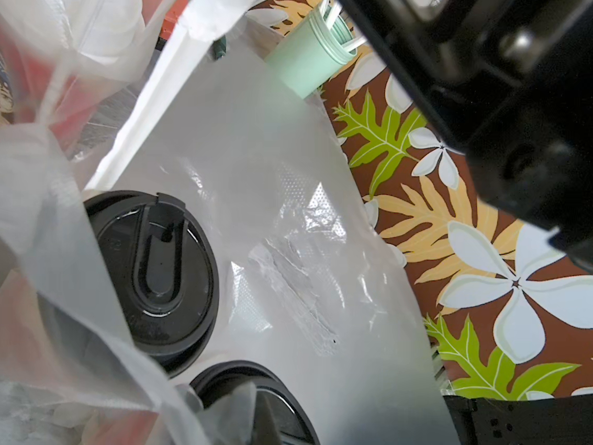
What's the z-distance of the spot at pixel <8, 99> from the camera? 19.7 cm or so.
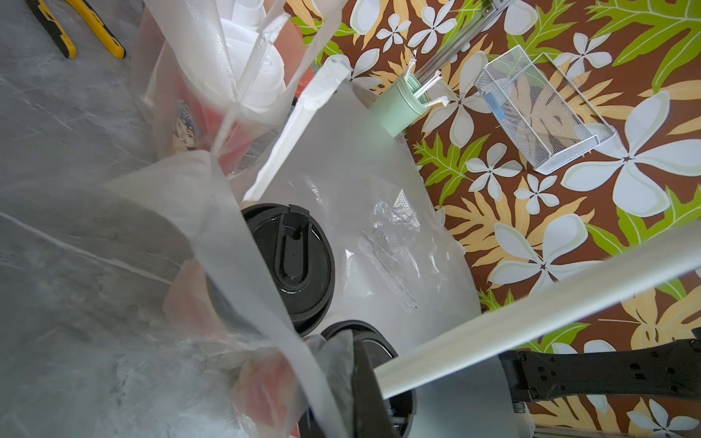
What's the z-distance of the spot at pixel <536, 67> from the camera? 63.7 cm or so.
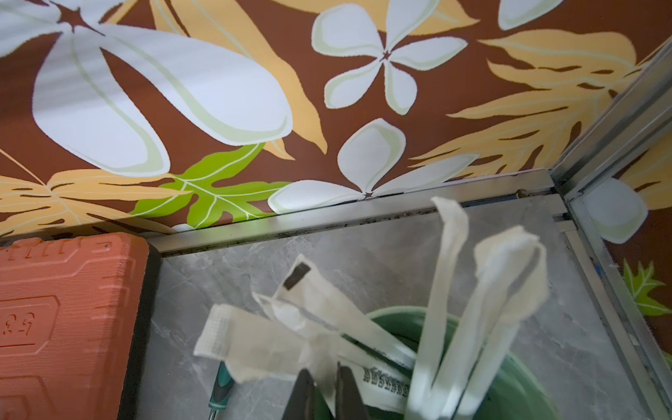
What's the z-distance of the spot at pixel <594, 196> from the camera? 33.1 cm or so.
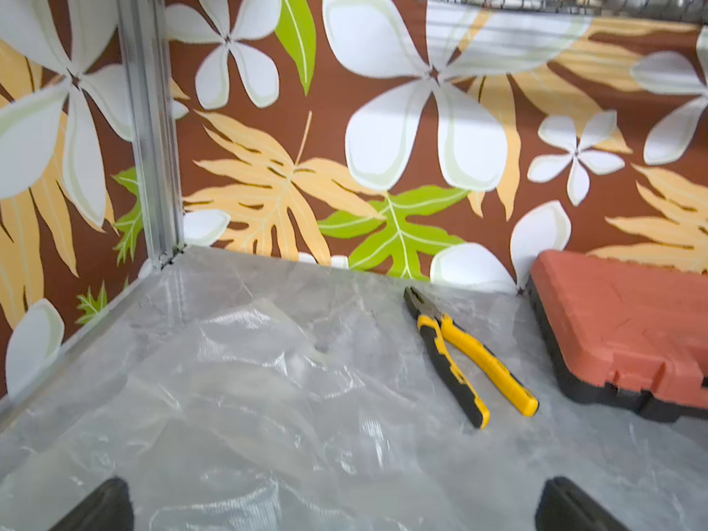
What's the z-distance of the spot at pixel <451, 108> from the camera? 46.5 cm or so.
